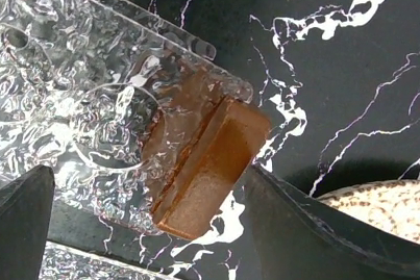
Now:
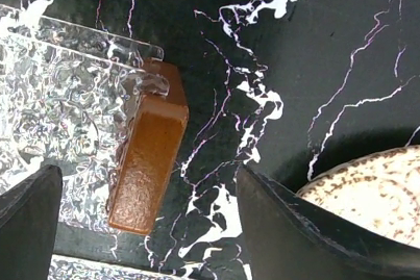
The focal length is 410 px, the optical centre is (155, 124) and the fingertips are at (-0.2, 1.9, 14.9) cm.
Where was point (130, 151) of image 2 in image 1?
[206, 155]
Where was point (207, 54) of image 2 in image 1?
[251, 61]
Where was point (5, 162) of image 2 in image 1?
[59, 144]
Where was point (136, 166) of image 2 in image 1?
[206, 171]
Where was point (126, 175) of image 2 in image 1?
[194, 179]
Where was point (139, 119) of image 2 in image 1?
[224, 124]
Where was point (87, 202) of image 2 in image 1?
[133, 199]
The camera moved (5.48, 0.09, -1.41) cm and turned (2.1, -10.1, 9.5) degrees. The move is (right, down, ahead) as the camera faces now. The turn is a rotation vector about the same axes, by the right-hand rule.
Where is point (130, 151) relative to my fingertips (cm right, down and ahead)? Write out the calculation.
Same point in image 1: (206, 155)
Lens distortion: small
Corrected for the turn = (206, 155) rotated by (-2.1, 10.1, -9.5) degrees = (288, 156)
Parallax in x = 288 - 130 = 158 px
Pixels from centre = 288 - 155 = 133 px
Depth = (focal length · move right - pixels from centre · move ahead) / parallax = (410 · 5.48 - 133 · (-1.41)) / 158 = (2246.8 - (-187.53)) / 158 = 2434.33 / 158 = 15.4 cm
Right of the camera = (x - centre x) · depth / focal length = (130 - 155) · 15.4 / 410 = -0.9 cm
Down from the camera = (y - centre y) · depth / focal length = (151 - 124) · 15.4 / 410 = 1.0 cm
From the fingertips = (right, down, depth) - fingertips = (-0.9, 1.0, 15.4) - (-0.2, 1.9, 14.9) = (-0.7, -0.9, 0.5) cm
Would the fingertips close on that exact spot? maybe
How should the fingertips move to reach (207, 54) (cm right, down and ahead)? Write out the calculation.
Same point in image 1: (251, 61)
Lens distortion: small
Corrected for the turn = (251, 61) rotated by (-2.1, 10.1, -9.5) degrees = (319, 51)
Parallax in x = 319 - 207 = 112 px
Pixels from centre = 319 - 155 = 164 px
Depth = (focal length · move right - pixels from centre · move ahead) / parallax = (410 · 5.48 - 164 · (-1.41)) / 112 = (2246.8 - (-231.24)) / 112 = 2478.04 / 112 = 22.1 cm
Right of the camera = (x - centre x) · depth / focal length = (207 - 155) · 22.1 / 410 = 2.8 cm
Down from the camera = (y - centre y) · depth / focal length = (54 - 124) · 22.1 / 410 = -3.8 cm
From the fingertips = (right, down, depth) - fingertips = (2.8, -3.8, 22.1) - (-0.2, 1.9, 14.9) = (3.0, -5.7, 7.2) cm
Would the fingertips close on that exact spot? no
